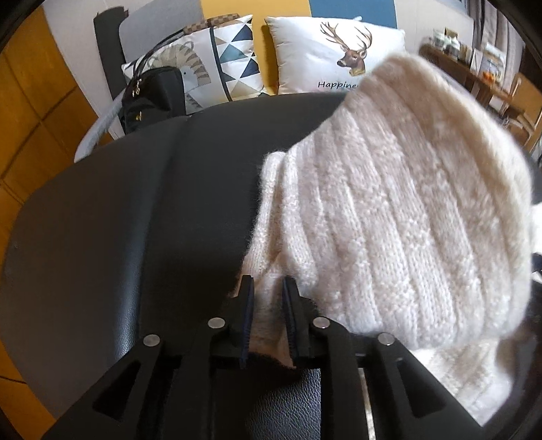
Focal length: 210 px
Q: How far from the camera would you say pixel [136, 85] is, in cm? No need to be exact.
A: 50
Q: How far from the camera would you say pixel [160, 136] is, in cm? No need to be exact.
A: 30
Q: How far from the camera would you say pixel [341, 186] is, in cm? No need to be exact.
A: 11
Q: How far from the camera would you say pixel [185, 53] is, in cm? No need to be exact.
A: 49
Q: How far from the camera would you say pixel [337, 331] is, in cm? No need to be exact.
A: 7
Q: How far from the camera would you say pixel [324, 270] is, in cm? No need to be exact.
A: 10
